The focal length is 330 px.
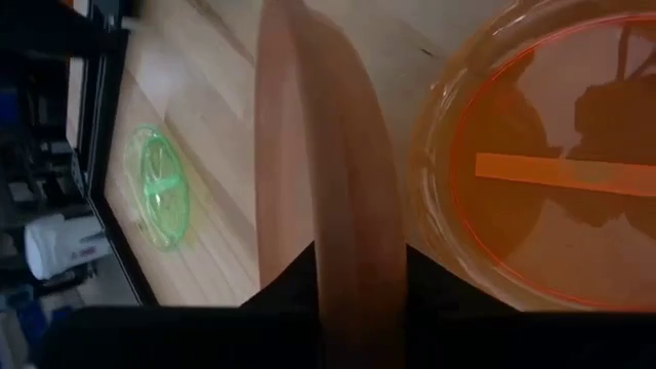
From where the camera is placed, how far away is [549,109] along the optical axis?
0.14 meters

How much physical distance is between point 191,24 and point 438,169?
267 mm

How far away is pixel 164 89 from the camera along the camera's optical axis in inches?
14.07

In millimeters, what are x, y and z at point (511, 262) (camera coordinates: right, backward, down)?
(90, -164, 38)

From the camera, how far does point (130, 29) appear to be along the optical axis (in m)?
0.38

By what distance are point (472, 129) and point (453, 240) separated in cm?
6.0

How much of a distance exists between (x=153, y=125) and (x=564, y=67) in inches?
15.52

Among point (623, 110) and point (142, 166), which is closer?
point (623, 110)

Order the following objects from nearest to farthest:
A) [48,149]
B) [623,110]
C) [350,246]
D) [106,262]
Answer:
[350,246], [623,110], [48,149], [106,262]

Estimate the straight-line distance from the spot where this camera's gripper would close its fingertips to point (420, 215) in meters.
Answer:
0.09

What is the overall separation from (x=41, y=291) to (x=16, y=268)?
30.2cm

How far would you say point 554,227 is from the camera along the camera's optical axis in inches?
5.94

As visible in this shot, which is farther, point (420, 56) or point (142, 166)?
point (142, 166)

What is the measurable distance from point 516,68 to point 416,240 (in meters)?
0.10

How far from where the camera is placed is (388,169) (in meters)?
0.07

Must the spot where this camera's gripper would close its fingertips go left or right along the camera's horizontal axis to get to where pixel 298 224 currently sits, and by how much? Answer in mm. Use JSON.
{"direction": "left", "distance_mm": 29}

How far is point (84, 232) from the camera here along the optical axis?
8.479 feet

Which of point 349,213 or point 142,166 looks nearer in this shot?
point 349,213

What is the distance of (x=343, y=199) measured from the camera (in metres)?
0.06

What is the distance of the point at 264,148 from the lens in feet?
0.69

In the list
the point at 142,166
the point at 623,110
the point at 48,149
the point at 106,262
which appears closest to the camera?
the point at 623,110

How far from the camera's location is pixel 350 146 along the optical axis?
6.7 cm

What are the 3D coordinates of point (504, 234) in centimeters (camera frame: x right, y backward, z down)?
(8.7, -16.5, 2.3)

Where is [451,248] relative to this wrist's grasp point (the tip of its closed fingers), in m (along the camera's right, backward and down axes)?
(0.057, -0.074, 0.015)

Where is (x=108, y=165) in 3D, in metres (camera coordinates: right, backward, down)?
(-0.338, -0.501, -0.033)

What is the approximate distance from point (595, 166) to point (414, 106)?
0.09m

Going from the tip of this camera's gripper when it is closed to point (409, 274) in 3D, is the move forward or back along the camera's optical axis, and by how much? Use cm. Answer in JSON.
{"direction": "back", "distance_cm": 3.7}
